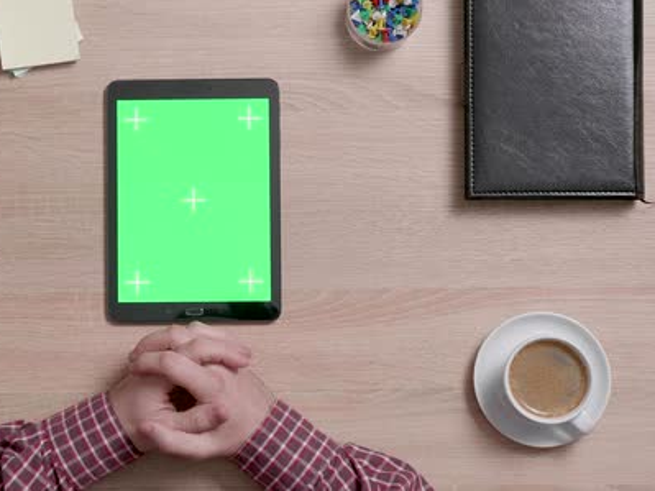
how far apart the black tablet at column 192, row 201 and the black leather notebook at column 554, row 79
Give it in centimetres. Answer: 36.3 cm
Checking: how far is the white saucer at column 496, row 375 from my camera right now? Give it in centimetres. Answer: 111.2 cm
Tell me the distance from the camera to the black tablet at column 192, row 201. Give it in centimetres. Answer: 112.9 cm
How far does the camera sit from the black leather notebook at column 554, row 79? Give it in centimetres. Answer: 110.6 cm
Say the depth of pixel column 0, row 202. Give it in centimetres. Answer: 114.9 cm
